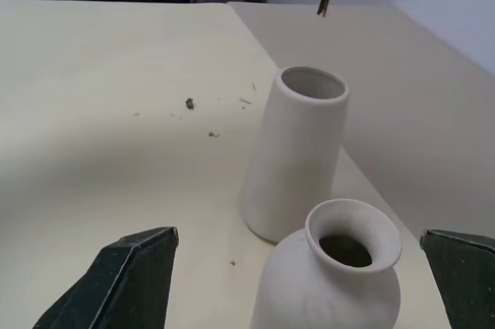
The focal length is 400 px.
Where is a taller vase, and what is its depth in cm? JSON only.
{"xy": [291, 170], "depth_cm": 30.6}
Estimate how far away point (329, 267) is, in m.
0.184
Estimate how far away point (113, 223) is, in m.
0.345
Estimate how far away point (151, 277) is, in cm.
8.3
